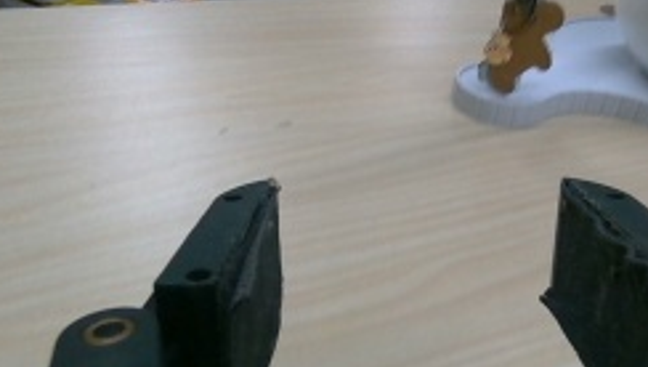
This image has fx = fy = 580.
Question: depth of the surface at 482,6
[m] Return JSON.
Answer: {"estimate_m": 0.501}

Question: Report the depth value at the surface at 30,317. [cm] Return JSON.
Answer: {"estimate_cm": 20.3}

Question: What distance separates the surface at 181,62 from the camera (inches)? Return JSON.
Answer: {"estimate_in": 14.5}

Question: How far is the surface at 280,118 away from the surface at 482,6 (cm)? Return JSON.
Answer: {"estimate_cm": 27.2}

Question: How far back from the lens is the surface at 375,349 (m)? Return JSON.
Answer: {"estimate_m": 0.198}

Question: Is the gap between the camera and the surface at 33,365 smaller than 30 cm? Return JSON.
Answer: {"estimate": true}

